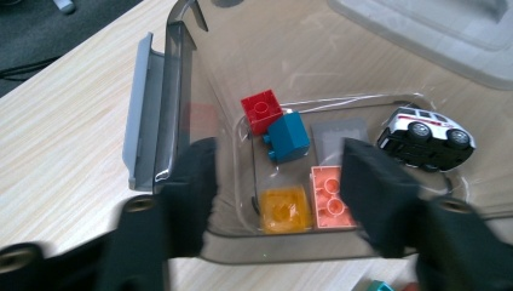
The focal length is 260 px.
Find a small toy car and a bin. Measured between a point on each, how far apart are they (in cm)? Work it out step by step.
Small toy car: pixel (428, 142), depth ≈ 20.0 cm
Bin: pixel (343, 69), depth ≈ 28.3 cm
Difference across the image ≈ 8.9 cm
Depth difference = 28.3 - 20.0 = 8.3 cm
Straight-line distance = sqrt(difference across the image^2 + depth difference^2) = sqrt(8.9^2 + 8.3^2) = 12.2 cm
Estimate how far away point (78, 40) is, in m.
1.22
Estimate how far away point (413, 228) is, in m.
0.07
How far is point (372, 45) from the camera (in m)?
0.29
